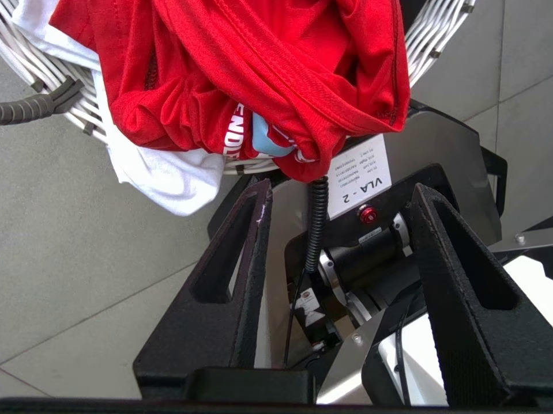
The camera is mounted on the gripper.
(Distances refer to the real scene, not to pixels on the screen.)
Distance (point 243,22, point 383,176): 353 mm
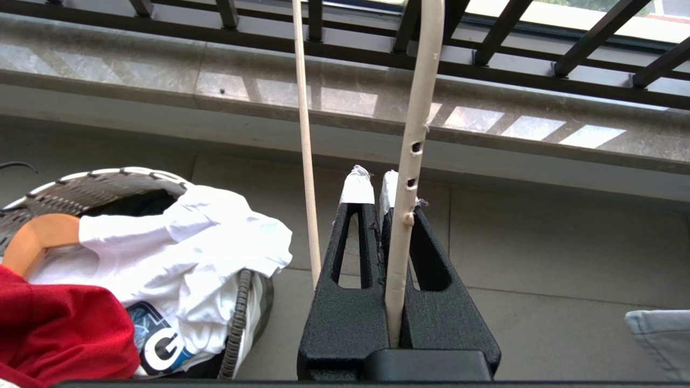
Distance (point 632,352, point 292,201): 785 mm
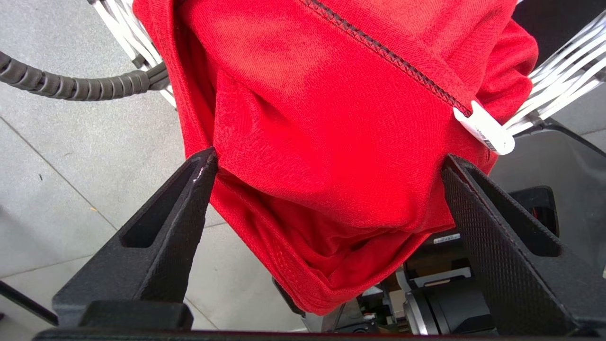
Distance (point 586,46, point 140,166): 703 mm
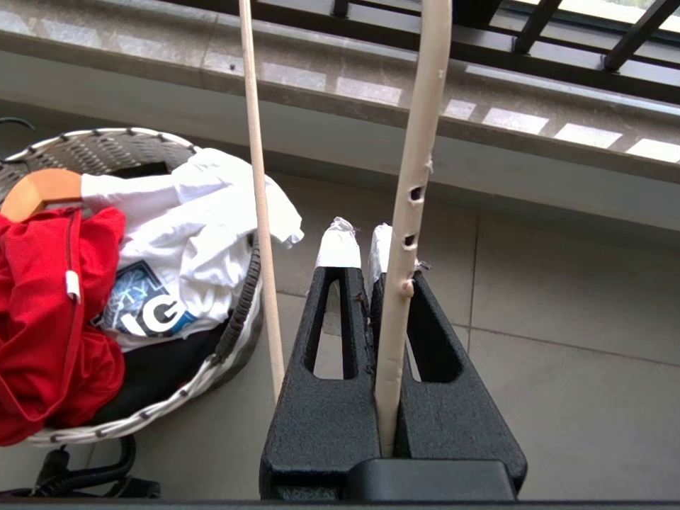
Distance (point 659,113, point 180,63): 683 mm
